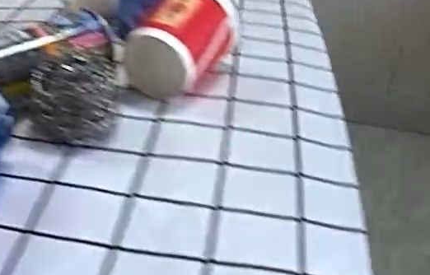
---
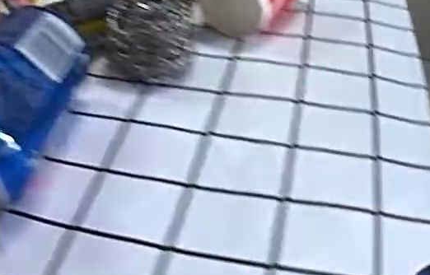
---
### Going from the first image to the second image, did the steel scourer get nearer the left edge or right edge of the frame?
right edge

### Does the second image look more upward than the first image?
no

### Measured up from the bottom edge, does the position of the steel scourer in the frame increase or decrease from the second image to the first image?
decrease

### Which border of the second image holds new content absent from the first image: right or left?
left

